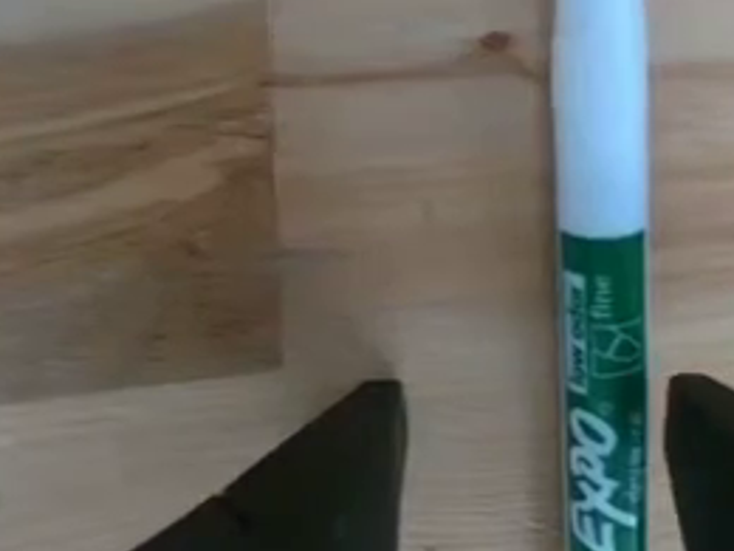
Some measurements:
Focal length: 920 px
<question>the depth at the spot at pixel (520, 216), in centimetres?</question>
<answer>8.4 cm</answer>
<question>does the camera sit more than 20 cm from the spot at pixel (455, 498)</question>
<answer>no</answer>
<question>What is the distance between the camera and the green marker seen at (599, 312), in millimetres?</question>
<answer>81 mm</answer>
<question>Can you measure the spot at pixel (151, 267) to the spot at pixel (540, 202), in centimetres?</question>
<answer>3.5 cm</answer>
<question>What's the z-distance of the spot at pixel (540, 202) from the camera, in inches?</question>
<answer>3.3 in</answer>
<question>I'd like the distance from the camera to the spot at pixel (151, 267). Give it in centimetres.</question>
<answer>8.2 cm</answer>
